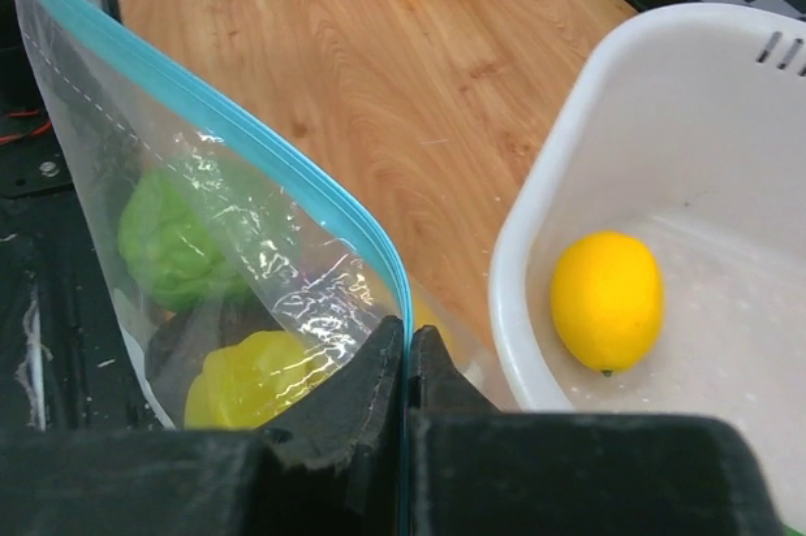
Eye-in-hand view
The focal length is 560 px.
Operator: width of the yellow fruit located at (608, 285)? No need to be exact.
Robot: Close to 6 centimetres.
